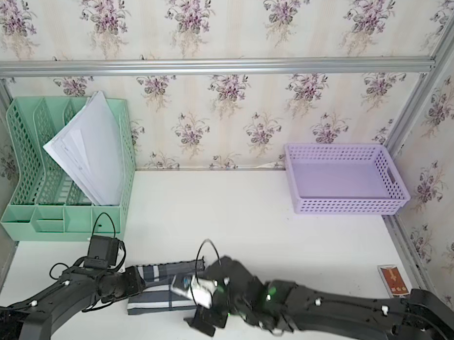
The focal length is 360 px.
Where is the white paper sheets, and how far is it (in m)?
(87, 146), 0.970 m
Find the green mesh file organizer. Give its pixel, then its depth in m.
(48, 202), 1.101 m
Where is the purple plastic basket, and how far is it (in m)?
(324, 178), 1.235 m
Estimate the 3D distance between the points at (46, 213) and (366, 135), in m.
1.04
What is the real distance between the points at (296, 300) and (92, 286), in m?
0.36
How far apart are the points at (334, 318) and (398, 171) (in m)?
0.79
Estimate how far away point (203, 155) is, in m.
1.23
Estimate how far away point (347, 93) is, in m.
1.07
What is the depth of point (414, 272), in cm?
100.6
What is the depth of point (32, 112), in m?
1.00
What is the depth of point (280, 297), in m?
0.61
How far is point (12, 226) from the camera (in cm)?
100.0
